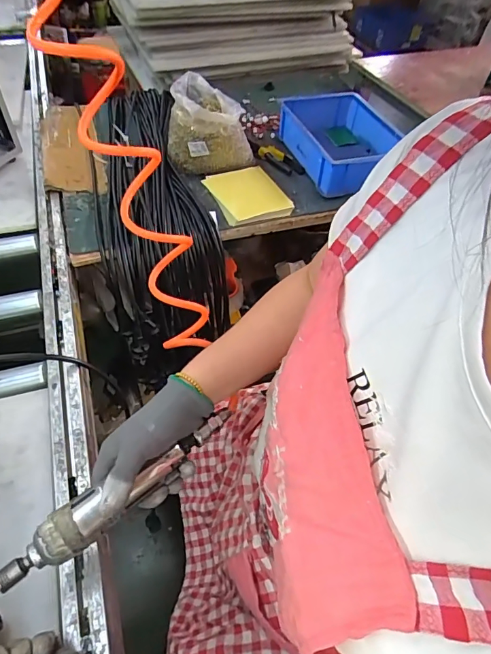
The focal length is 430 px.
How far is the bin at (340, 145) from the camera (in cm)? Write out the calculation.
Edges: (283, 99), (368, 175)
Actual size ≈ 25.6 cm
Size in the image = √((368 − 283)² + (175 − 99)²) = 114 px
Depth = focal length × actual size ÷ size in the image = 430 × 25.6 ÷ 114 = 96.6 cm
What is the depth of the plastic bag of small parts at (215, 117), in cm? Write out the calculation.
Edges: (196, 73), (196, 175)
Actual size ≈ 21.8 cm
Size in the image = 175 − 73 = 102 px
Depth = focal length × actual size ÷ size in the image = 430 × 21.8 ÷ 102 = 91.9 cm
